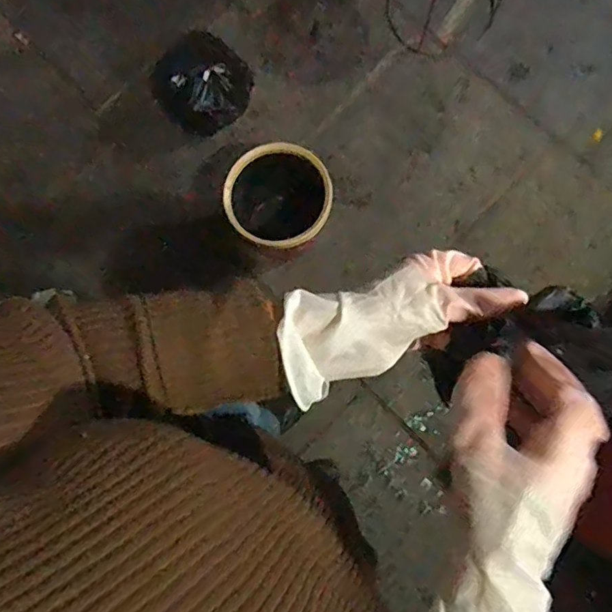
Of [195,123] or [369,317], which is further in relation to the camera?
[195,123]

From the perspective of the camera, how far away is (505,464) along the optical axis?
0.324 m

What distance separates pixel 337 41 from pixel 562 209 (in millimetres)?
827

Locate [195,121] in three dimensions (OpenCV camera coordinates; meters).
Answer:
(-0.308, -0.514, 1.457)

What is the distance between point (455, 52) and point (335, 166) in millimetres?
503

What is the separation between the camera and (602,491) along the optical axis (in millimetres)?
1393

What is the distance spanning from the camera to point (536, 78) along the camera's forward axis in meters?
1.574

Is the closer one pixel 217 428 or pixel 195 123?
pixel 217 428

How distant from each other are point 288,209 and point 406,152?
39.2 centimetres

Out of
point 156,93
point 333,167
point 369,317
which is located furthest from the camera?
point 333,167

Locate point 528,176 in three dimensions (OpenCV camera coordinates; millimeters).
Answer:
(635, -373, 1518)

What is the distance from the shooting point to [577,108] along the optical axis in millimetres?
1528

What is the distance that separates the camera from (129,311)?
373 mm

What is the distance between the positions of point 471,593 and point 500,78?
1.597 meters

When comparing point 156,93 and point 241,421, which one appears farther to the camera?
point 156,93

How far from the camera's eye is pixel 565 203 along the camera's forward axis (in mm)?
1511

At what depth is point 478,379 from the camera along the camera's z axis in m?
0.355

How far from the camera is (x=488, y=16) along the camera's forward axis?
5.152ft

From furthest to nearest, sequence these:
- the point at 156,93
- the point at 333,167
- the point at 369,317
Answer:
the point at 333,167
the point at 156,93
the point at 369,317

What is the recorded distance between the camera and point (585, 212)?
1.504 m

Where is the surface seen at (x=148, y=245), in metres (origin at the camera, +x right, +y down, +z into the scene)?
(-0.492, -0.189, 1.640)

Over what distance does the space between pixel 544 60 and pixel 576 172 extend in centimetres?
37.4

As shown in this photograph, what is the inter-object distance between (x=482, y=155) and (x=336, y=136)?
43.5 cm
